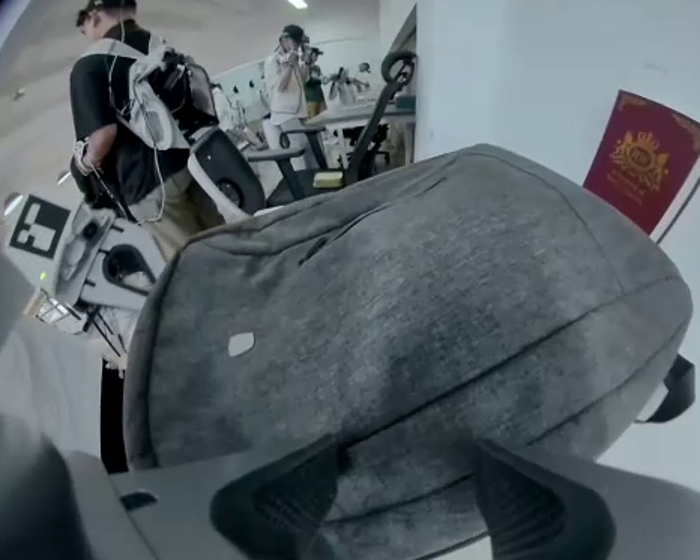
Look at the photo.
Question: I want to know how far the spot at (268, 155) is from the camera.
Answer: 0.887 meters

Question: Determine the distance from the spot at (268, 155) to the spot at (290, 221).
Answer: 0.805 meters

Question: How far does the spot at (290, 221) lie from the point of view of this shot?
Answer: 0.263 meters

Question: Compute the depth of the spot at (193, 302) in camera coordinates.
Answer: 0.199 meters

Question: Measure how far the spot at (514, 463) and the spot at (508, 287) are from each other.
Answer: 0.091 meters

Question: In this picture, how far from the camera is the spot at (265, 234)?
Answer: 0.257 meters

